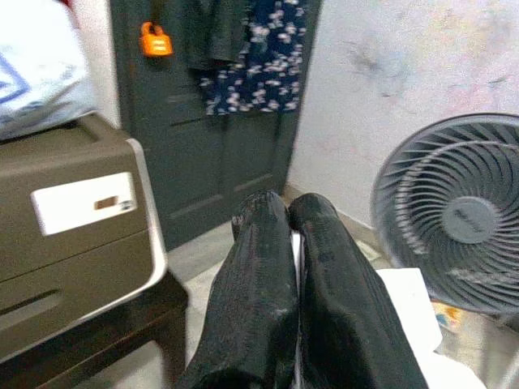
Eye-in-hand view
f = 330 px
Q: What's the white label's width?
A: Maybe 5.1 cm.
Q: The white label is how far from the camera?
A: About 36.9 cm.
